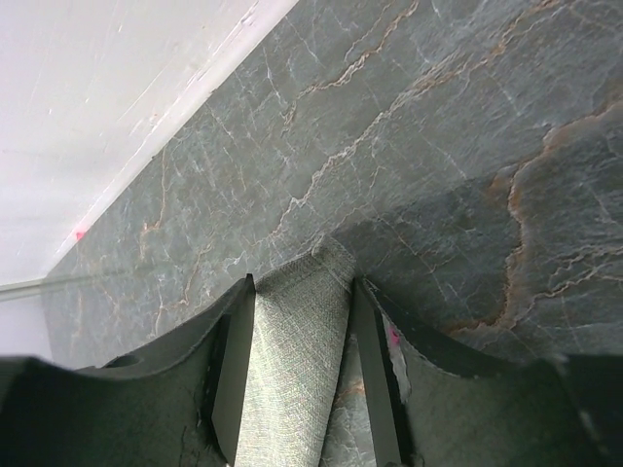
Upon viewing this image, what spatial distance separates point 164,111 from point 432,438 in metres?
0.256

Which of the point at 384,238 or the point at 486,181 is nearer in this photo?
the point at 486,181

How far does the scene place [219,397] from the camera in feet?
0.294

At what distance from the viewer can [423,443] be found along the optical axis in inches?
2.65

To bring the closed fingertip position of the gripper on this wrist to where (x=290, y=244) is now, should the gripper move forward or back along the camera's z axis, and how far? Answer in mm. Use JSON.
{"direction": "forward", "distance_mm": 34}

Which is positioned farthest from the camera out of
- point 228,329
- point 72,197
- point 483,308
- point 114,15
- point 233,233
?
point 72,197

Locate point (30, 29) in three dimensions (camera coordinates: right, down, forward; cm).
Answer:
(-12.2, -8.9, 16.4)

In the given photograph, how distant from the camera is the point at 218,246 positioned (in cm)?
23.2

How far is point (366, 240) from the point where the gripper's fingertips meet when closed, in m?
0.030

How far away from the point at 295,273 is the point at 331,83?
7.8cm

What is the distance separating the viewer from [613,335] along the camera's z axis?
96 mm

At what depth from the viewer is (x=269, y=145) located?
18.7 cm

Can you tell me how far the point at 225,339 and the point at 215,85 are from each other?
16.7cm

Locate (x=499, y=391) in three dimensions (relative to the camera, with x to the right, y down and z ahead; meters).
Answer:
(0.023, 0.019, 0.045)

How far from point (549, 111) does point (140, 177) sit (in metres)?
0.292

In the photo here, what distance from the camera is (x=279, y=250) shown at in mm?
190

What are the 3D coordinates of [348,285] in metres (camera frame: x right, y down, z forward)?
(0.015, 0.020, 0.148)

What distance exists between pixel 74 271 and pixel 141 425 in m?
0.558

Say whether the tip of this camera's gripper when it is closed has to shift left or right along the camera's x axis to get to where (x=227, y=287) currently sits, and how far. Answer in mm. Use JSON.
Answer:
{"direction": "left", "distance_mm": 48}

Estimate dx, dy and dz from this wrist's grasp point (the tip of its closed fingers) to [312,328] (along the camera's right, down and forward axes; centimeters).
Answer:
(0.3, 1.6, 0.0)

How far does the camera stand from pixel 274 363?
161 millimetres

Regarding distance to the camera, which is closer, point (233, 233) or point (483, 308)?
point (483, 308)

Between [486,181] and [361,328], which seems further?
[361,328]

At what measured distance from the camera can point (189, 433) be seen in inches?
2.73

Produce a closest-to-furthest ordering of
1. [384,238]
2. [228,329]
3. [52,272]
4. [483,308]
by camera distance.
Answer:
[228,329]
[483,308]
[384,238]
[52,272]

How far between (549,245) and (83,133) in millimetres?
283

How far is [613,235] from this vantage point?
9.4 centimetres
